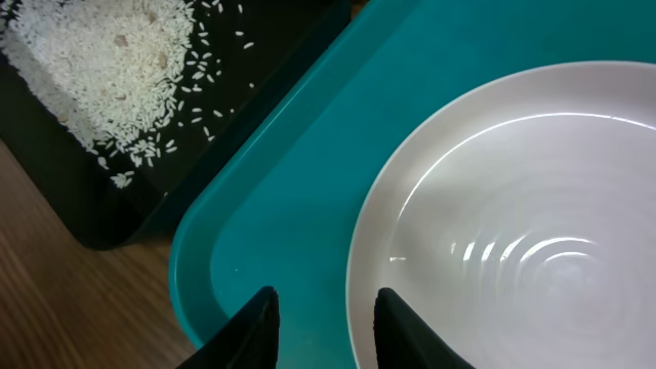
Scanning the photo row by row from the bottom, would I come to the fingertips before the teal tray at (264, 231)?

yes

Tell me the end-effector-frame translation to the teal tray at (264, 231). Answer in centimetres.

3.2 to the left, 2.5 down, 7.7 forward

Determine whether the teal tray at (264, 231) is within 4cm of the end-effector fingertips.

no

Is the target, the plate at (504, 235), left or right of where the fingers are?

right

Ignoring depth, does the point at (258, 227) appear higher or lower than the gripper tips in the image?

higher

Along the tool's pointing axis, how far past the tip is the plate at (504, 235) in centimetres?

5.2

